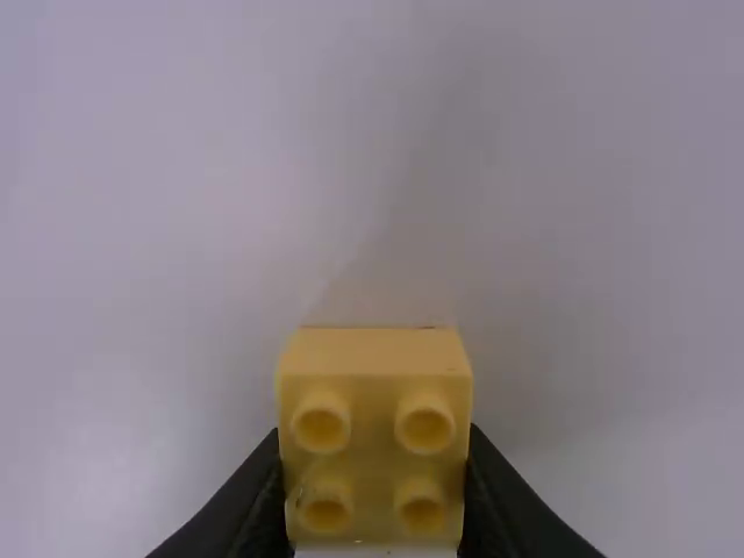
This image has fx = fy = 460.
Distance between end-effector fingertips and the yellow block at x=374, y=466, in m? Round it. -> 0.02
